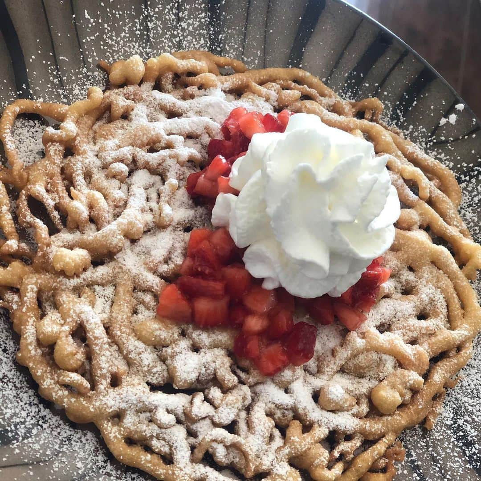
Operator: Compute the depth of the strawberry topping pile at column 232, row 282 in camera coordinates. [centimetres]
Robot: Maybe 32.0 cm.
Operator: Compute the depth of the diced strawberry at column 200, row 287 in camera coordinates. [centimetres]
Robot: Maybe 31.9 cm.
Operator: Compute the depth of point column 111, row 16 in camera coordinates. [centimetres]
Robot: Maybe 38.4 cm.
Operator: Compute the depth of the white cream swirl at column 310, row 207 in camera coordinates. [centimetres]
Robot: Maybe 30.7 cm.
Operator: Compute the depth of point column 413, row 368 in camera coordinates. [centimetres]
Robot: Maybe 34.0 cm.
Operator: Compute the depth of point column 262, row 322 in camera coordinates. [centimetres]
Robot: Maybe 31.9 cm.
